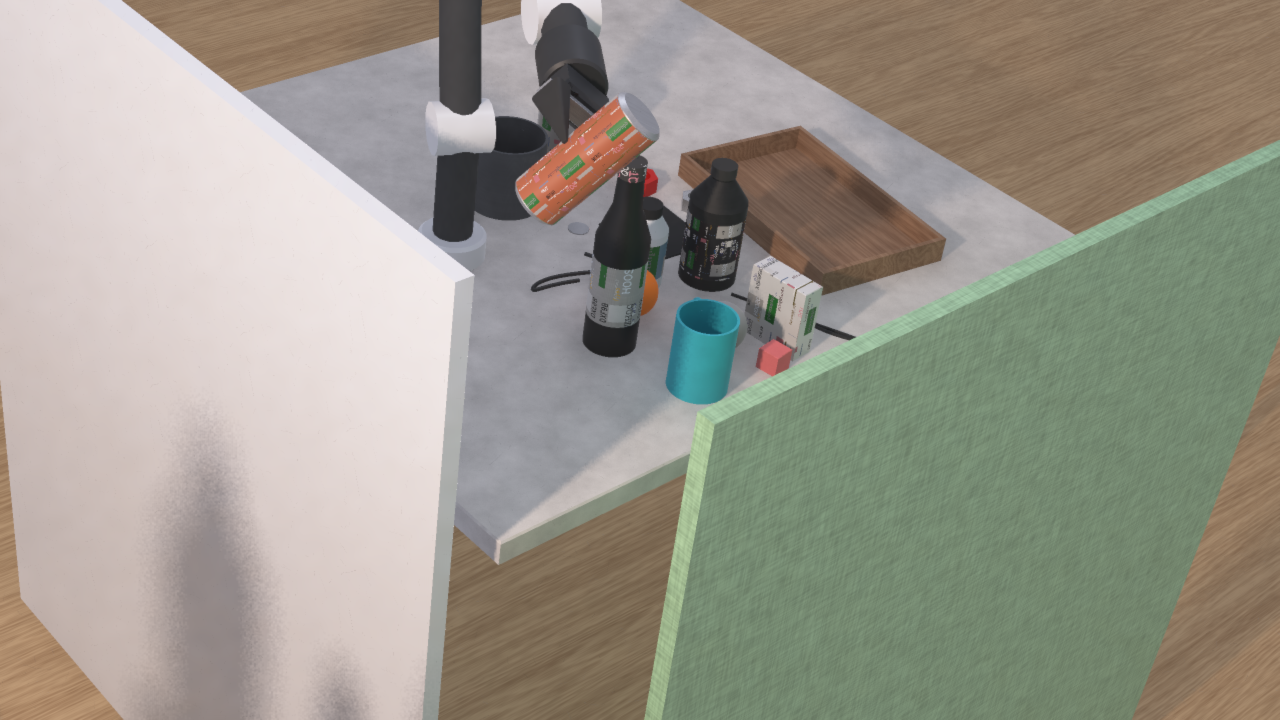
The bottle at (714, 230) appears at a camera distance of 7.2 feet.
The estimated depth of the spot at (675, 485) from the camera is 10.1 feet.
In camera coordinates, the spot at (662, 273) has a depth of 7.3 feet.
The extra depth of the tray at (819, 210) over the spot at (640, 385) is 1.1 feet.
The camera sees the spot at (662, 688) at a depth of 5.6 feet.
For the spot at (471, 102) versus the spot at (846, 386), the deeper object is the spot at (471, 102).
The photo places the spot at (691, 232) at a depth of 7.2 feet.
